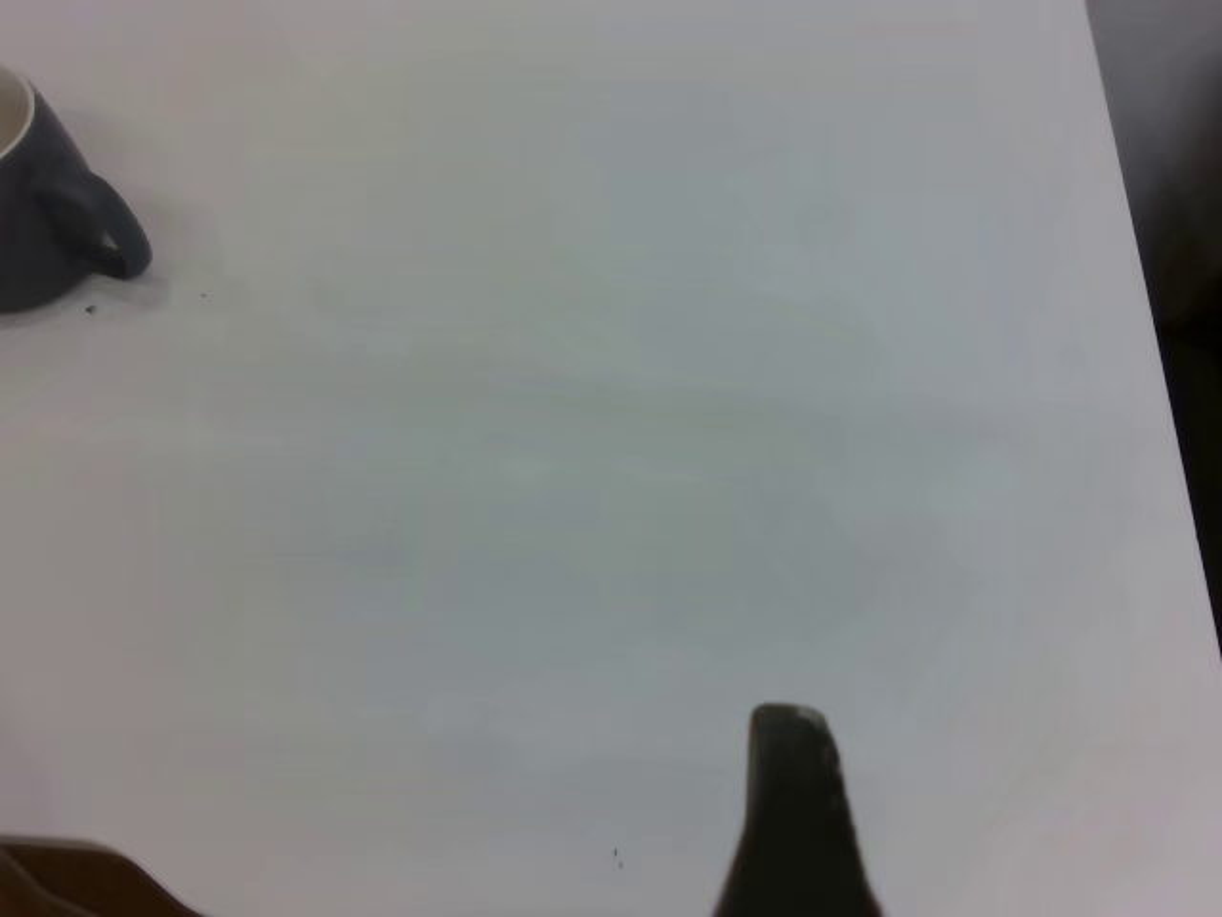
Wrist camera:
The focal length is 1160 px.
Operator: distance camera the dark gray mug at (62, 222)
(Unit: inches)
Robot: around 20.5 in
